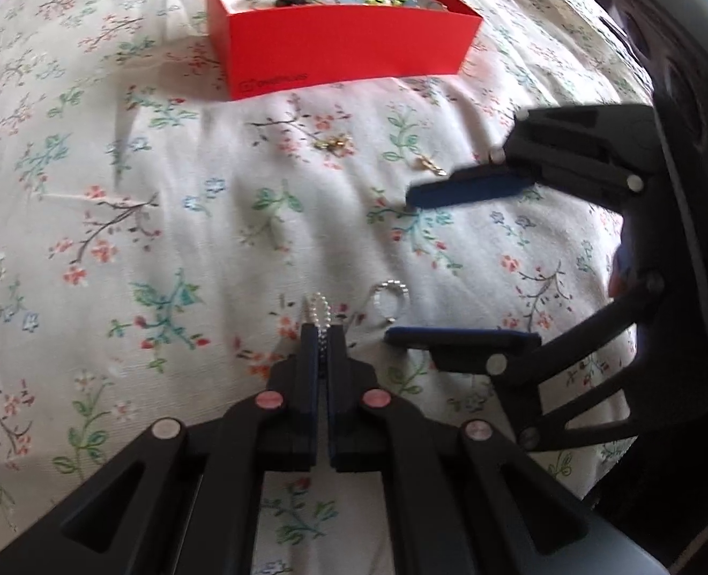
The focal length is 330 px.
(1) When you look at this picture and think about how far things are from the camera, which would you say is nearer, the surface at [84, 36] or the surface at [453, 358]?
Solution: The surface at [453, 358], it seems.
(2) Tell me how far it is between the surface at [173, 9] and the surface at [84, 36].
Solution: Approximately 0.083 metres.
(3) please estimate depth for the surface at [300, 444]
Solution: The depth is 0.072 metres.
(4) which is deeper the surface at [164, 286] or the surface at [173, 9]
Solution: Farther: the surface at [173, 9]
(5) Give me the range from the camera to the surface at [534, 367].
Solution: I'd estimate 0.090 metres.
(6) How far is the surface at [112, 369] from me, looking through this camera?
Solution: It's about 0.098 metres away.
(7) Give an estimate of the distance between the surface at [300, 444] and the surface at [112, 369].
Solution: That's roughly 0.083 metres.
